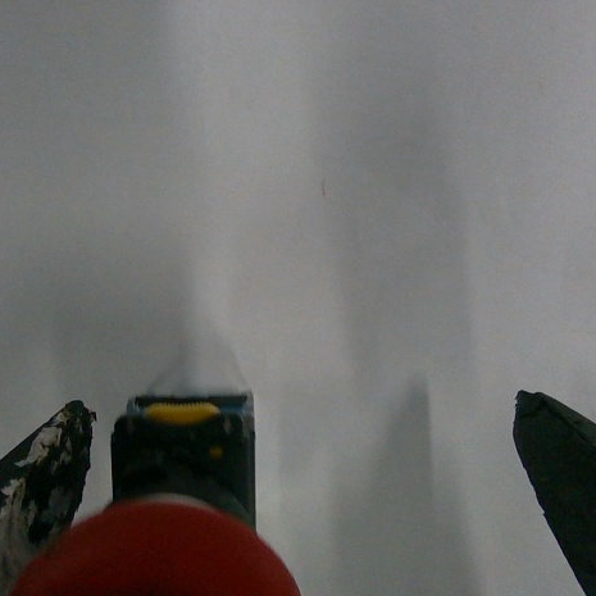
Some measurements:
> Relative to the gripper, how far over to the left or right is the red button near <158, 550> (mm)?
21 mm to the left.
